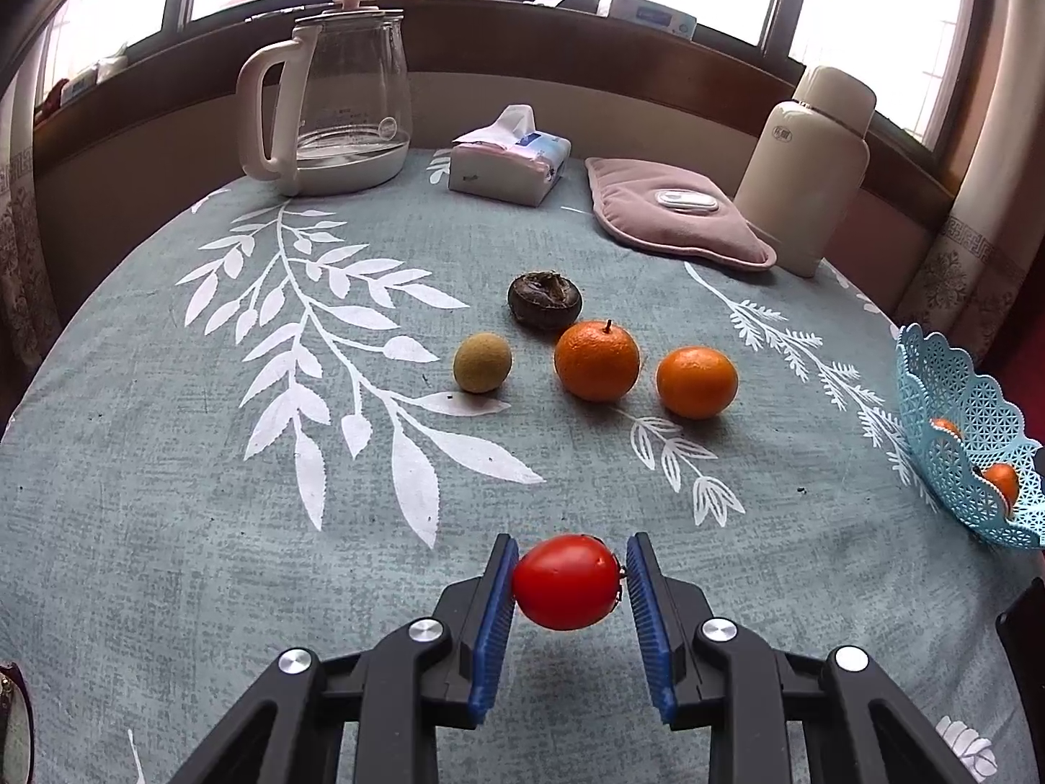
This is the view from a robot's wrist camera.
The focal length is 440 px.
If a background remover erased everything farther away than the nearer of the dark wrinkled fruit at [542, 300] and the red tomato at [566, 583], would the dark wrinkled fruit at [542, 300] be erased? yes
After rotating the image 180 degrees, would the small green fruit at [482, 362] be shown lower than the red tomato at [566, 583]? yes
